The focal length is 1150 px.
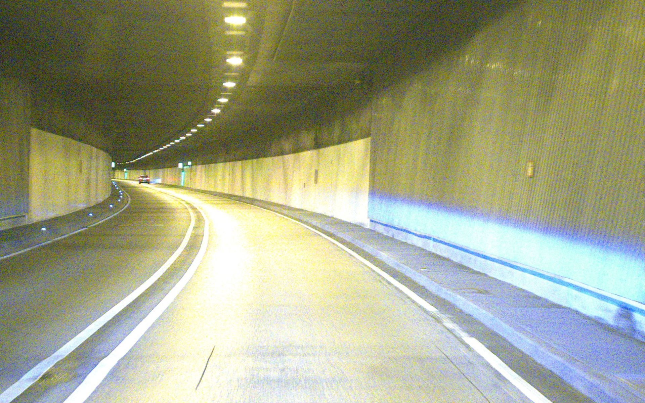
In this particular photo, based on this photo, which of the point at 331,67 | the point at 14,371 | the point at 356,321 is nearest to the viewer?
the point at 14,371

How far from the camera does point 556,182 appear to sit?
13.5 meters

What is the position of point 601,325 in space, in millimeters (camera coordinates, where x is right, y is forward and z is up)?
(2712, 11104, -1227)

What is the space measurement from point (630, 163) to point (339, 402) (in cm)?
421

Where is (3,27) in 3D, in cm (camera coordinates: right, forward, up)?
(-703, 2550, 375)

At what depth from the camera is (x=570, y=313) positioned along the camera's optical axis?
12.1 m

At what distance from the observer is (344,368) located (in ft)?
30.8

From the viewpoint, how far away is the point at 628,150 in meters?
10.8

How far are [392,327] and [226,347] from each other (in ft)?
6.86

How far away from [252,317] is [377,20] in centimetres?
1236

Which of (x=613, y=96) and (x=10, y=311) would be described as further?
(x=10, y=311)

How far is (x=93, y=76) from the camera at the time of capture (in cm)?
3961

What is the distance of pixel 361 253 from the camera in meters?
23.5

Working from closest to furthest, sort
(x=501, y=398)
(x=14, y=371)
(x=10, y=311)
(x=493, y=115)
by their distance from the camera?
(x=501, y=398)
(x=14, y=371)
(x=10, y=311)
(x=493, y=115)

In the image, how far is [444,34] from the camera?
22530mm

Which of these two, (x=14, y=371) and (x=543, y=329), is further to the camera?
(x=543, y=329)

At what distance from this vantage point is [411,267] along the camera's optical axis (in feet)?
63.9

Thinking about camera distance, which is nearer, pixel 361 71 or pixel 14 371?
pixel 14 371

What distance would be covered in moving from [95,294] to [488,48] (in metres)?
7.29

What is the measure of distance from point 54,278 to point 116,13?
7.46m

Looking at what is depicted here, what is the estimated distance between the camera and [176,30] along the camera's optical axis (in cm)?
2560

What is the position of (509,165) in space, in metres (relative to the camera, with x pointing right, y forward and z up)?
(2.67, 16.23, 0.45)

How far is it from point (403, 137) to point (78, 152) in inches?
659
